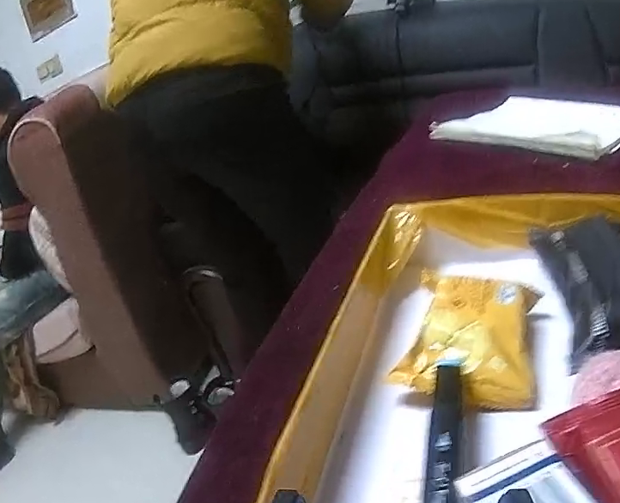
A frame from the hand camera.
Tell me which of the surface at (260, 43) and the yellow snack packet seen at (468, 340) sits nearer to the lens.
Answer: yellow snack packet seen at (468, 340)
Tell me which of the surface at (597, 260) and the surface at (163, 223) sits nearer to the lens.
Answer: surface at (597, 260)
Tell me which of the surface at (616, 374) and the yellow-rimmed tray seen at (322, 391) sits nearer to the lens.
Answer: surface at (616, 374)
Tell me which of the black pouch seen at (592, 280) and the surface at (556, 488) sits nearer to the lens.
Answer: surface at (556, 488)
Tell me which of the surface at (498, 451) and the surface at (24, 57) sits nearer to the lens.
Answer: surface at (498, 451)
